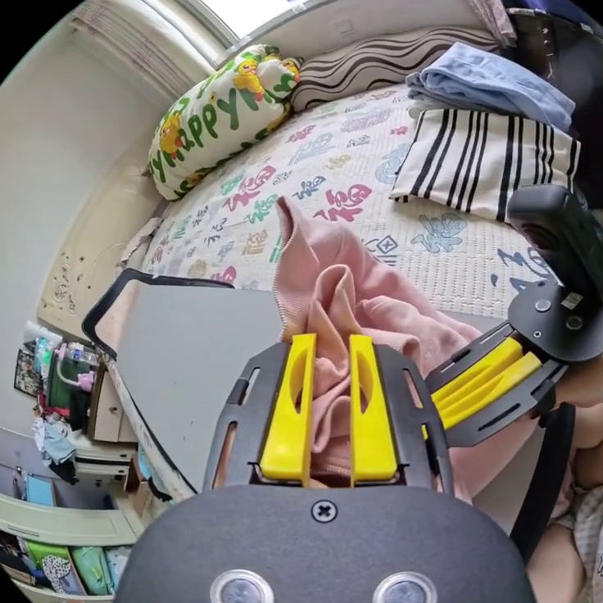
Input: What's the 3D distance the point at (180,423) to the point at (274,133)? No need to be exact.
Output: That's roughly 133 centimeters.
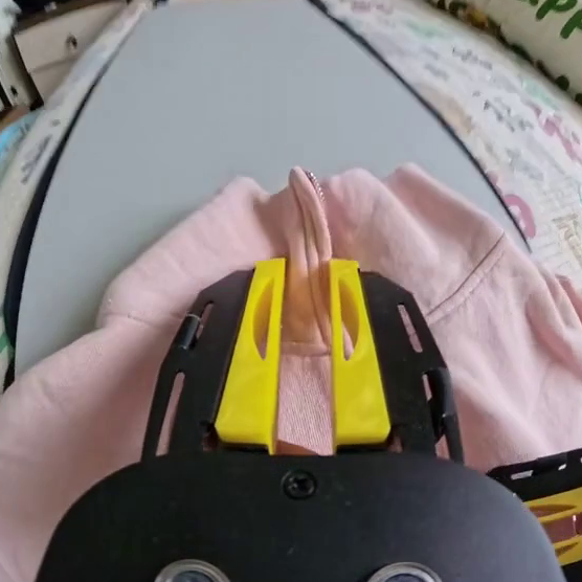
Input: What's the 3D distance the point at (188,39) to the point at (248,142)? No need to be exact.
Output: That's roughly 39 centimeters.
